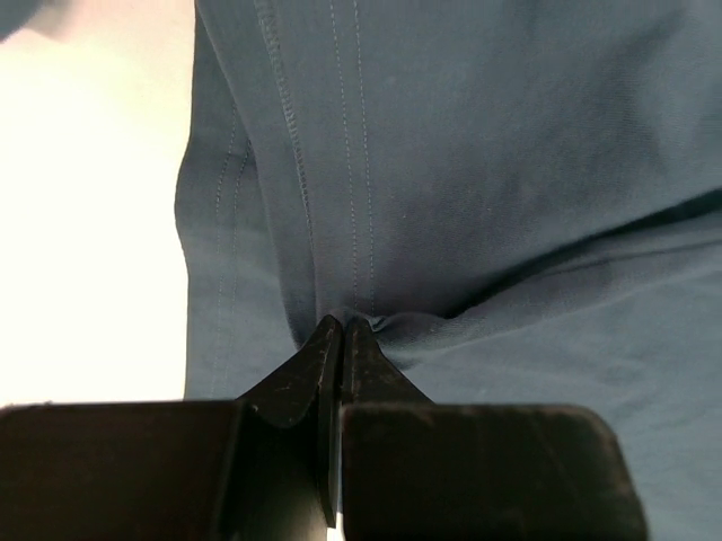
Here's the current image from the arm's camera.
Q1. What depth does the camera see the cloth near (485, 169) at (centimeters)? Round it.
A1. 16 centimeters

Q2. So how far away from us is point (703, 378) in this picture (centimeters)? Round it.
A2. 20 centimeters

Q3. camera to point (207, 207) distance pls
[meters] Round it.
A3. 0.18 meters

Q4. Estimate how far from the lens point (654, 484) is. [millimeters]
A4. 244 millimeters

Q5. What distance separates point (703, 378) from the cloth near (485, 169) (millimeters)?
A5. 147 millimeters

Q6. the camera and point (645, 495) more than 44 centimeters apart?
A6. no

